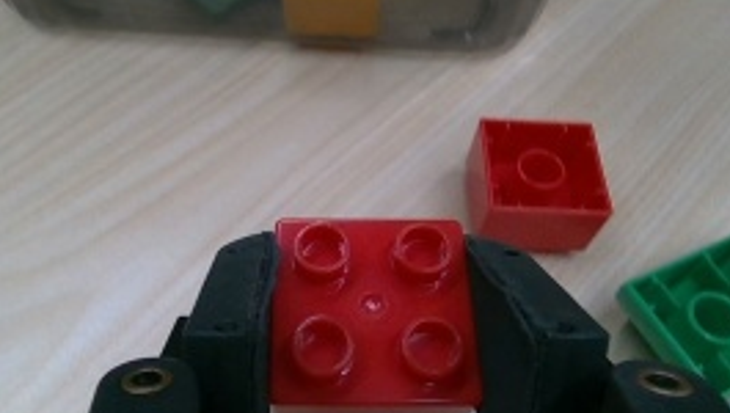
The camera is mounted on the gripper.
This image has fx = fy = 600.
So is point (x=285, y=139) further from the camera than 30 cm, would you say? no
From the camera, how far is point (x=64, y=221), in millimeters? approx. 173 mm
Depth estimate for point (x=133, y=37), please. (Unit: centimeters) approx. 22.0 cm
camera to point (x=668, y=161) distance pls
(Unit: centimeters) approx. 20.2 cm
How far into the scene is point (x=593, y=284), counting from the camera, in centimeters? approx. 17.4 cm
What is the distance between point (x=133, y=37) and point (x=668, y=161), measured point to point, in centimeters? approx. 19.0 cm
